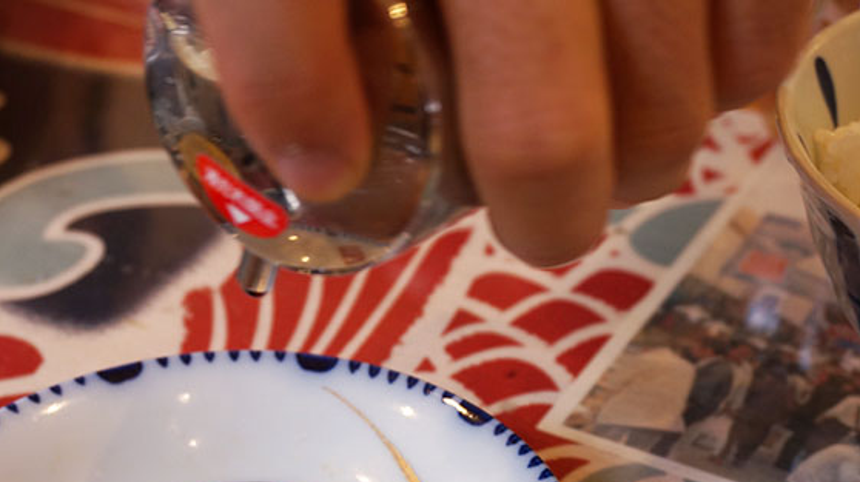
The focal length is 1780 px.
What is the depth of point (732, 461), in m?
0.295
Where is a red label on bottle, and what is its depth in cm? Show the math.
Pixel: (239, 200)
Opposite edges: (194, 162), (279, 234)
Size in the image = sqrt((279 - 194)**2 + (234 - 162)**2) = 111 px
Real size ~ 1.4 cm
Depth = focal length * real size / size in the image = 1780 * 1.4 / 111 = 22.5 cm
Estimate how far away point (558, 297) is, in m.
0.336
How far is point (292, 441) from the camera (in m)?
0.286
